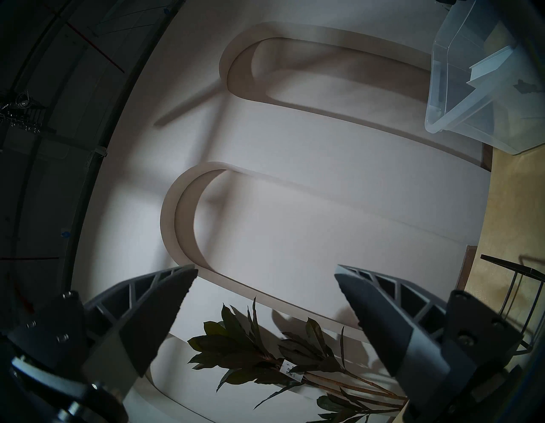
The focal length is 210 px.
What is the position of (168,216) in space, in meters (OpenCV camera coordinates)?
(-0.783, 0.047, 1.573)

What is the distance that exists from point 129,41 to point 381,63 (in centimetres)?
314.3

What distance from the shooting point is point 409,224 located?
1.329m

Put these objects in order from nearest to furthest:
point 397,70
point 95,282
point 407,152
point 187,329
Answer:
point 407,152
point 187,329
point 397,70
point 95,282

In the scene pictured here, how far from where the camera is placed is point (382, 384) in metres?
1.082

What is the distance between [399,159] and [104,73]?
3.699 metres

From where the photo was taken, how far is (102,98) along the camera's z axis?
2.239 meters

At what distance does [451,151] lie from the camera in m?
1.327

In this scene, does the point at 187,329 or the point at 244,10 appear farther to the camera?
the point at 244,10

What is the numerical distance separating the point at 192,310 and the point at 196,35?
90.14 inches

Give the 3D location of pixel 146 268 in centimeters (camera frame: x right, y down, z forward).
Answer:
(-91.1, 43.6, 146.4)

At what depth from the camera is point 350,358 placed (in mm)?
1149

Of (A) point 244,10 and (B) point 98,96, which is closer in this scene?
(A) point 244,10

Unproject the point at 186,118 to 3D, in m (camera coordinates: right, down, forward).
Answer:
(-0.635, -0.713, 1.535)

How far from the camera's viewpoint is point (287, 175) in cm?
134.7

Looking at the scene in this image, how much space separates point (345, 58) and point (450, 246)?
1.657 metres

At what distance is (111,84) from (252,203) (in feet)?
8.670

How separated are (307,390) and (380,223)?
3.934 feet

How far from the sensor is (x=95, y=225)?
1597 millimetres

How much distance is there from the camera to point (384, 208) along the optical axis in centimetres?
122.9

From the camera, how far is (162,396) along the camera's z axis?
5.040 feet

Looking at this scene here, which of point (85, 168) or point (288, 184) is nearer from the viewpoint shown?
point (288, 184)

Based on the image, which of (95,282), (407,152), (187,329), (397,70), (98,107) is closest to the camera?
(407,152)
